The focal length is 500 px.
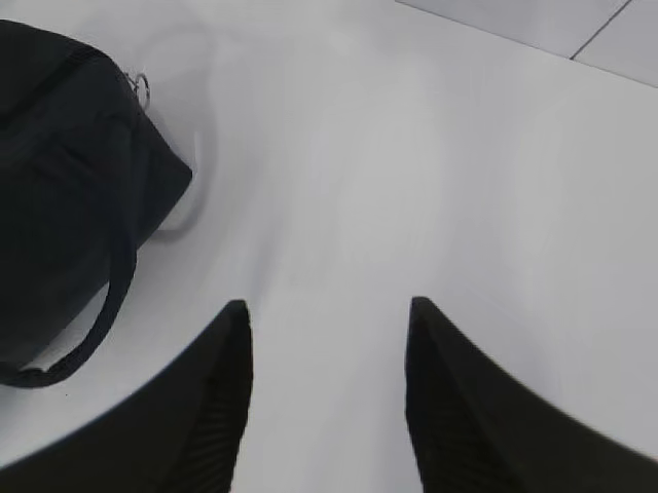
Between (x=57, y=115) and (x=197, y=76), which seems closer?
(x=57, y=115)

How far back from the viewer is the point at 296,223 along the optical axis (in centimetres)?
47.1

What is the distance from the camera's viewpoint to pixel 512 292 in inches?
18.26

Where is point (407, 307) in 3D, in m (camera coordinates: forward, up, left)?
(0.458, -0.073, -0.069)

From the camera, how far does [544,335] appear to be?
456 mm

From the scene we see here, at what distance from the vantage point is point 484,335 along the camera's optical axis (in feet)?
1.492

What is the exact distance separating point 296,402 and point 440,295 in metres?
0.159

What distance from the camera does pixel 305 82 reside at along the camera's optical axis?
50.2 centimetres

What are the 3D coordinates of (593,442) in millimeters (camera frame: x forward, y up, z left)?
(66, -28, -34)

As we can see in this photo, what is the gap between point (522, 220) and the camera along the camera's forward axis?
0.479 m

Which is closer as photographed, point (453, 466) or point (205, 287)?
point (453, 466)

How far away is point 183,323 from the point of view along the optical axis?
17.59 inches

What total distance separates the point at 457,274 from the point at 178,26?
0.366 m

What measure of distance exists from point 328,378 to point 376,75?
296 millimetres

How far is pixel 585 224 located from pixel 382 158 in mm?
201

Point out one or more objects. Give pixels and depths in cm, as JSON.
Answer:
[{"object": "bag", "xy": [62, 175], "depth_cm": 30.9}]

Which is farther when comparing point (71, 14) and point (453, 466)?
point (71, 14)

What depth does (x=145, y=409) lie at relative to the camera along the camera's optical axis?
76 mm
